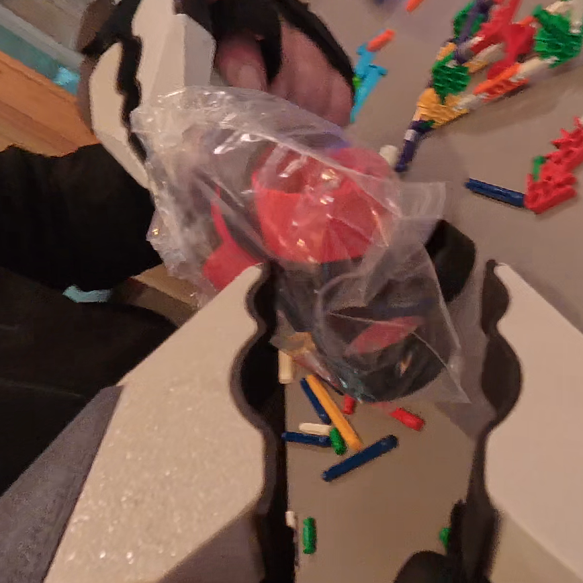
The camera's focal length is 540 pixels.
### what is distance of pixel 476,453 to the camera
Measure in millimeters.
Around 79 millimeters.

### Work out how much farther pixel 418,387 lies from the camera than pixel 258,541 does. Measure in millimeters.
Around 86 millimeters.

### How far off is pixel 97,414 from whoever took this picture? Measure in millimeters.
Around 89 millimeters.

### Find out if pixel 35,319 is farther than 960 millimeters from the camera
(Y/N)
N.

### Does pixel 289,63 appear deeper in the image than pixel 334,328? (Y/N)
Y.

